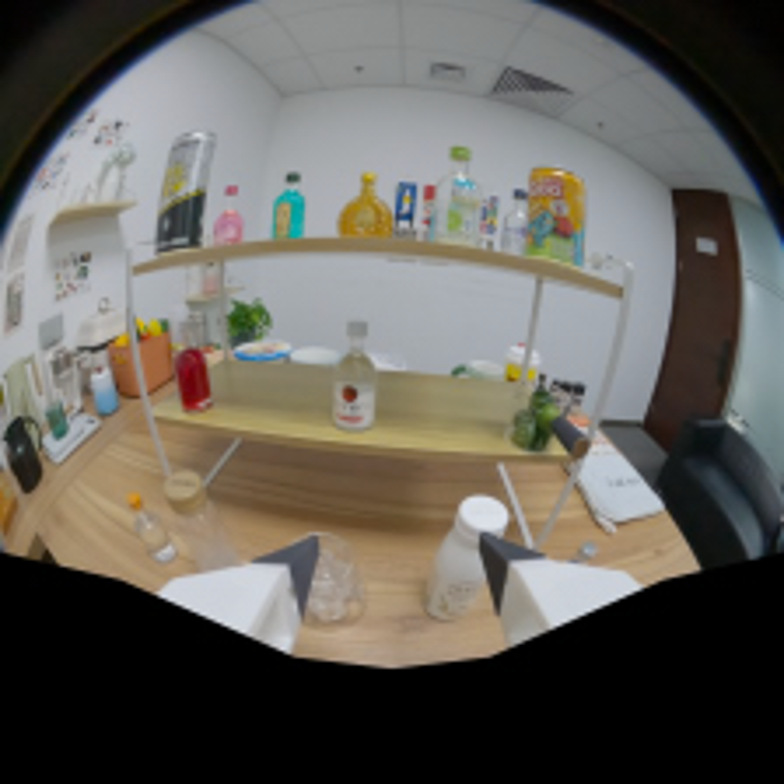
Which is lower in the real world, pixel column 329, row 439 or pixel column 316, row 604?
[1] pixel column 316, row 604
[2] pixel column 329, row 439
1
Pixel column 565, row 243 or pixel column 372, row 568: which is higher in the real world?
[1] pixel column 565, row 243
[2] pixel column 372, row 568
1
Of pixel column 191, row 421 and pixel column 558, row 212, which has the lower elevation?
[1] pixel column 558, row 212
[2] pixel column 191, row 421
2
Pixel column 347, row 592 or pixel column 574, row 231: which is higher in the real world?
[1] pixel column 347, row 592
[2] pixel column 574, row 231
2
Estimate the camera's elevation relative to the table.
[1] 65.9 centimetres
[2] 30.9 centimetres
2
